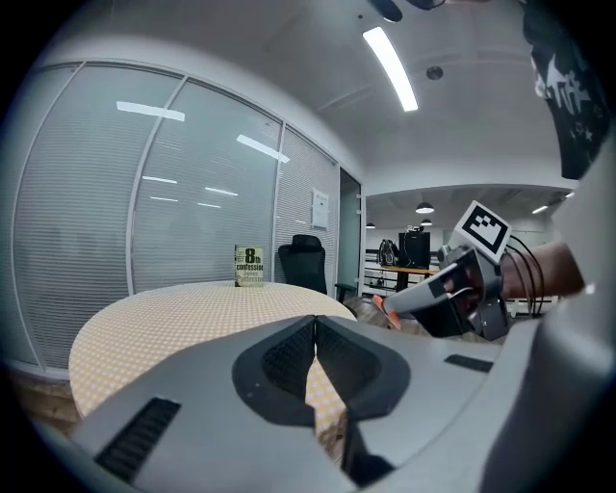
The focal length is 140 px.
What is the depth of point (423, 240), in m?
1.62
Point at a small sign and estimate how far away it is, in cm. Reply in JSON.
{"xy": [248, 267], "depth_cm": 81.3}
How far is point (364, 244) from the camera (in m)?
2.81
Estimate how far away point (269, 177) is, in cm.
126.1
